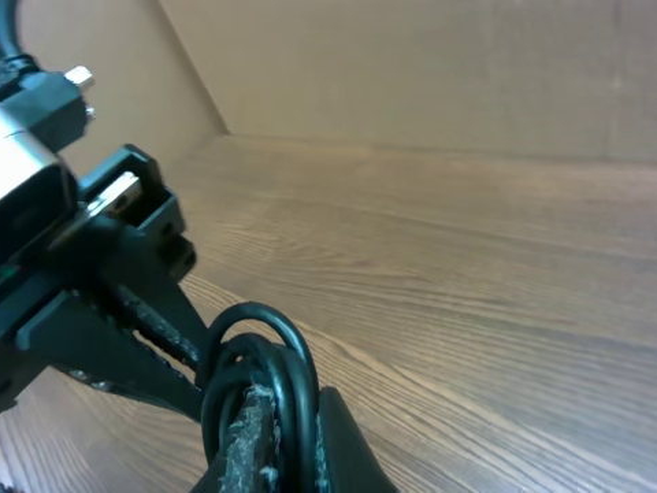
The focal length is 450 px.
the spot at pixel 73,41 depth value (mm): 853
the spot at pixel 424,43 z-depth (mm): 618
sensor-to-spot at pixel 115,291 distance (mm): 139
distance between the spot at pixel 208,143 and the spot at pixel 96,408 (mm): 717
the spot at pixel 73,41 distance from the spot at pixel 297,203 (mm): 566
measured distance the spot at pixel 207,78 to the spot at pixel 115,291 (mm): 973
